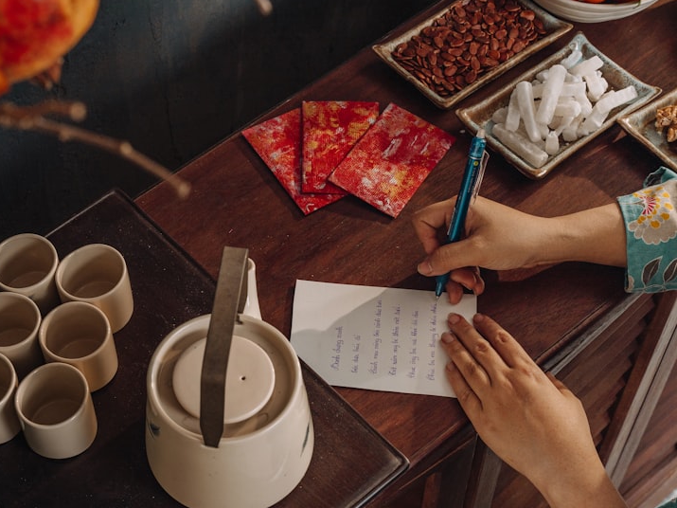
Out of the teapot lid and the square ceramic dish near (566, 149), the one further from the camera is the square ceramic dish.
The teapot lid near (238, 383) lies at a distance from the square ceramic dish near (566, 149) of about 1.6ft.
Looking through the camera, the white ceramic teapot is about 3.4ft away.
